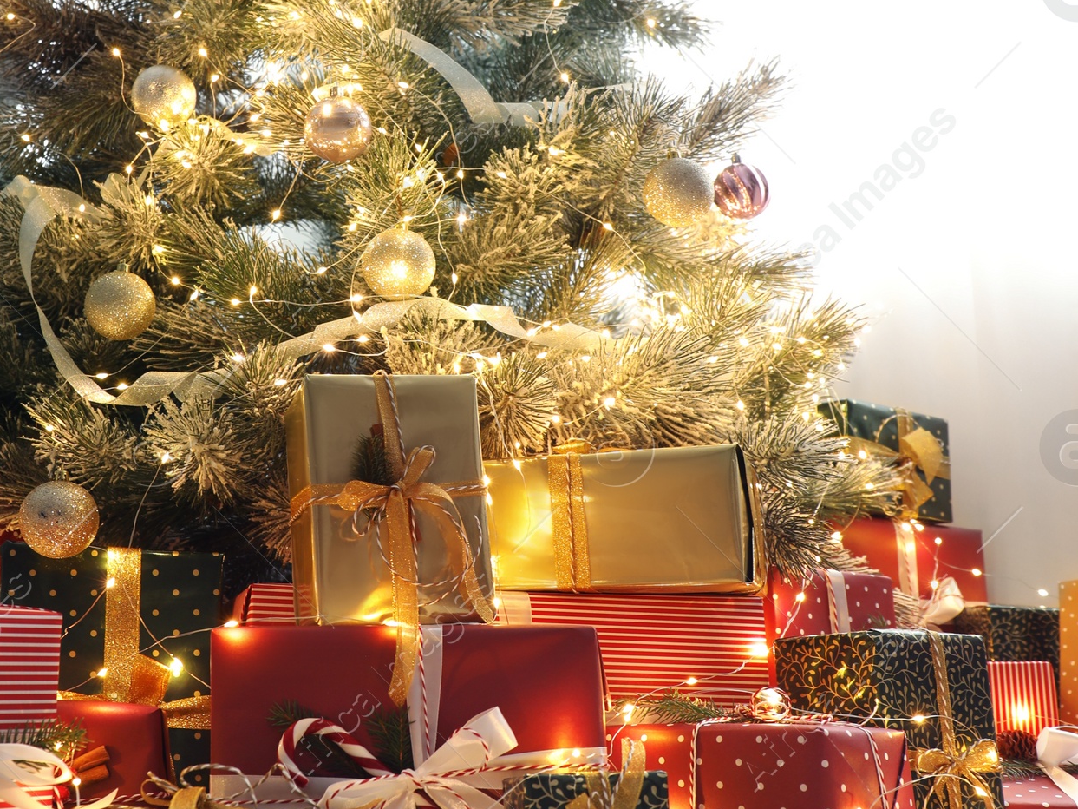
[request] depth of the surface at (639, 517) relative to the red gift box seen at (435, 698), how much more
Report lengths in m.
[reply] 0.17 m
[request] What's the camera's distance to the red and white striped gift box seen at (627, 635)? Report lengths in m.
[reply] 1.27 m
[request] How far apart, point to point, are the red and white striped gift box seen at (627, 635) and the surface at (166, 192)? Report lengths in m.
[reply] 0.57 m
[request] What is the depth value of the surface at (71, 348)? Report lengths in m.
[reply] 1.50 m
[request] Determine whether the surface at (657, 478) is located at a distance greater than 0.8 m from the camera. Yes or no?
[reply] yes
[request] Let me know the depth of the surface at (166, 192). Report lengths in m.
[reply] 1.51 m
